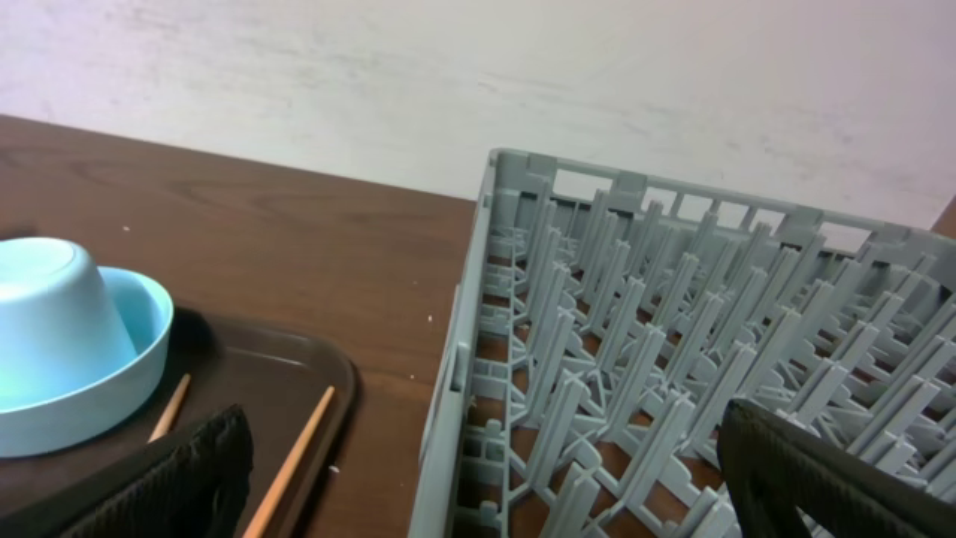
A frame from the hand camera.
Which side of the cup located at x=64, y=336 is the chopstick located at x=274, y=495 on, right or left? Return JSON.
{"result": "right"}
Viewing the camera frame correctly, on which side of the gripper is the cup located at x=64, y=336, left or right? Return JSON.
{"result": "left"}
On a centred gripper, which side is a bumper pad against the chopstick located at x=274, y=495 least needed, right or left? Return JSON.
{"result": "right"}
